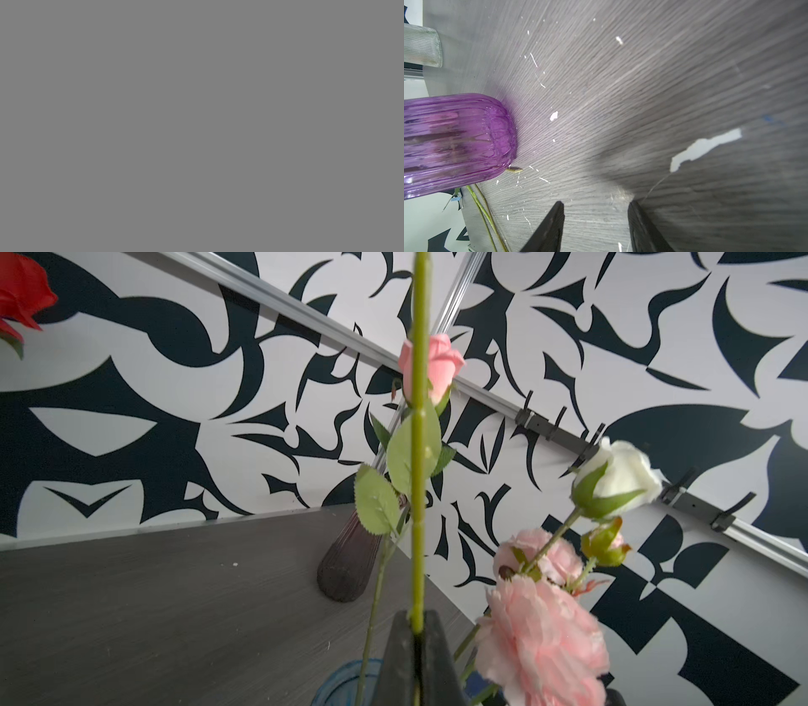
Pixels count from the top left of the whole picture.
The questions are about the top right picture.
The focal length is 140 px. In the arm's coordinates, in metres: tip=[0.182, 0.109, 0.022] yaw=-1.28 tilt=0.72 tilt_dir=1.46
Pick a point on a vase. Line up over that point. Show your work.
Vase: at (452, 139)
Where the gripper would land: (609, 194)
Gap right in the picture ≈ -0.146 m
Gap up in the picture ≈ 0.028 m
Picture right, in the arm's axes = (cos(yaw), sin(yaw)) = (cos(-1.28), sin(-1.28)) = (0.287, -0.958)
Picture up, in the arm's axes = (-sin(yaw), cos(yaw)) = (0.958, 0.287)
Move = gap right × picture right + gap up × picture up = -0.146 × (0.287, -0.958) + 0.028 × (0.958, 0.287) = (-0.015, 0.148) m
New position = tip + move = (0.182, 0.109) + (-0.015, 0.148) = (0.167, 0.257) m
Length of the move = √((-0.015)² + 0.148²) = 0.149 m
Already lined up (within 0.02 m)? 0.149 ≥ 0.02, so no
